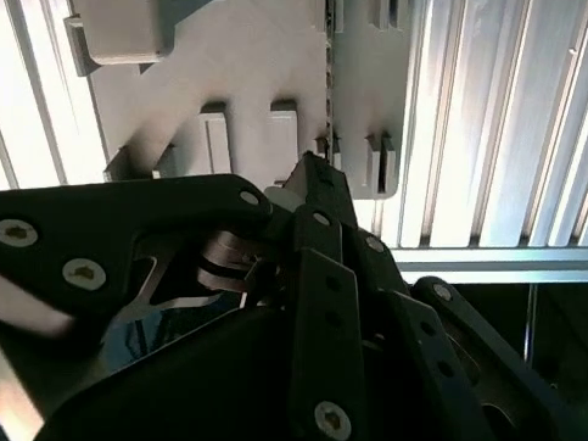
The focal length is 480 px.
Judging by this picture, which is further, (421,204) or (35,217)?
(421,204)

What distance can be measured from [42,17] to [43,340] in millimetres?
298

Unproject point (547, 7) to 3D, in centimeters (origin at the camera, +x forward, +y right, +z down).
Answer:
(29.6, 15.6, -13.1)

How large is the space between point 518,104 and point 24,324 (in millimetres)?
334

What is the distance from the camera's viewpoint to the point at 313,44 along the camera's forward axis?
0.998 feet

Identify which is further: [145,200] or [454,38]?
[454,38]

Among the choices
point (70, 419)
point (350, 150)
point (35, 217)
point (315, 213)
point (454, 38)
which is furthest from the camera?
point (350, 150)

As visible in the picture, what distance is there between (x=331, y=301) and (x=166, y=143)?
27.5 cm

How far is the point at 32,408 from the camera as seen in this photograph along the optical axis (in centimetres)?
6.6

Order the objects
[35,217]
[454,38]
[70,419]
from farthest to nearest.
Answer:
1. [454,38]
2. [35,217]
3. [70,419]

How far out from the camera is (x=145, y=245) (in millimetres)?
94

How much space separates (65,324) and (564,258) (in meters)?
0.411

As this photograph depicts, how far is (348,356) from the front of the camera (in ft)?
0.265

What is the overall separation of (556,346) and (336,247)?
5.227ft

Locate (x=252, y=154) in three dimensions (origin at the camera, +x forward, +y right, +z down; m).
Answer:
(0.342, -0.029, -0.047)

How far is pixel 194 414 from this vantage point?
66mm

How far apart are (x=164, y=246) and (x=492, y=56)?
0.937ft

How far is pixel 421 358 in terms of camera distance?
0.287 ft

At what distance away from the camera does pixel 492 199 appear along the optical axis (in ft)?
1.205

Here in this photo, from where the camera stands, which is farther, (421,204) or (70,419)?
(421,204)

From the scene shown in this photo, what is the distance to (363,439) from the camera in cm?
6.8

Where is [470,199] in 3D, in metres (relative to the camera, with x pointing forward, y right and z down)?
(0.367, 0.134, -0.016)

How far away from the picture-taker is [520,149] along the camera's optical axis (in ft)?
1.132
